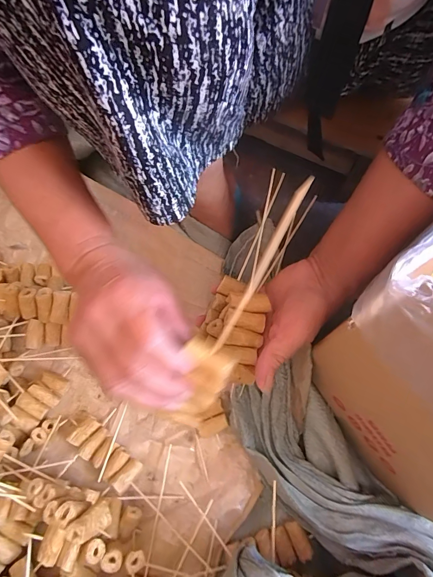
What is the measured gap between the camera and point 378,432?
31.2cm

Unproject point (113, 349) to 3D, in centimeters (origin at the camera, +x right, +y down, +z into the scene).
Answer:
(-6.6, 4.0, 22.3)

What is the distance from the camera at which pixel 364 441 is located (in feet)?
1.178

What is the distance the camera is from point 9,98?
0.870ft

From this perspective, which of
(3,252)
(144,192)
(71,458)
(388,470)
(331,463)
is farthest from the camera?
(3,252)

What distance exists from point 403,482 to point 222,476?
0.649ft

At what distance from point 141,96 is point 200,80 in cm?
3.1

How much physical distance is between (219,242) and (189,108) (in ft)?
0.834

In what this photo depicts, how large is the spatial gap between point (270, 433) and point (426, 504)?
159mm

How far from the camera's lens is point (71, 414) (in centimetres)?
45.2

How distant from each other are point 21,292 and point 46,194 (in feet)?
0.637

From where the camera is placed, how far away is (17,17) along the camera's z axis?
0.142 m

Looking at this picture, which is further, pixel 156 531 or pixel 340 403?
pixel 156 531

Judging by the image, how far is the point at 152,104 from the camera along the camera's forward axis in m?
0.186

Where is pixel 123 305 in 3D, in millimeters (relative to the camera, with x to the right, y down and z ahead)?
(-59, 11, 222)

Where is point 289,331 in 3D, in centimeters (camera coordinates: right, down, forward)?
(6.4, 3.8, 30.2)

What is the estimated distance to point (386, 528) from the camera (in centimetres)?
33.0

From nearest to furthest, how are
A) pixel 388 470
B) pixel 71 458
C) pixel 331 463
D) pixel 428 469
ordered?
pixel 428 469
pixel 388 470
pixel 331 463
pixel 71 458

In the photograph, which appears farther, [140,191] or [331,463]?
[331,463]

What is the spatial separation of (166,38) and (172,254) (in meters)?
0.333

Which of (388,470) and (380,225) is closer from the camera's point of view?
(380,225)

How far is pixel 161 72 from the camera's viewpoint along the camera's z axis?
0.165 m

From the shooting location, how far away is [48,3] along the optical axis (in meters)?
0.130
